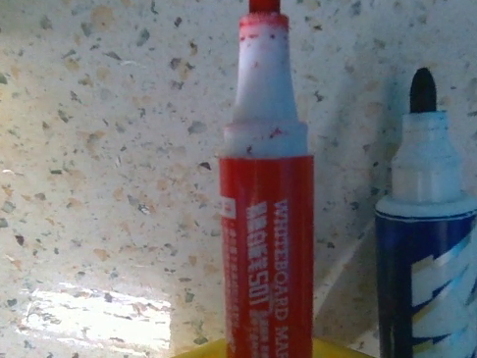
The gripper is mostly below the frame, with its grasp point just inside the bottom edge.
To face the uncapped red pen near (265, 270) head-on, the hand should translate 0.1 cm left and 4.0 cm up.
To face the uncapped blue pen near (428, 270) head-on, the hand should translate 2.8 cm right and 3.3 cm up.
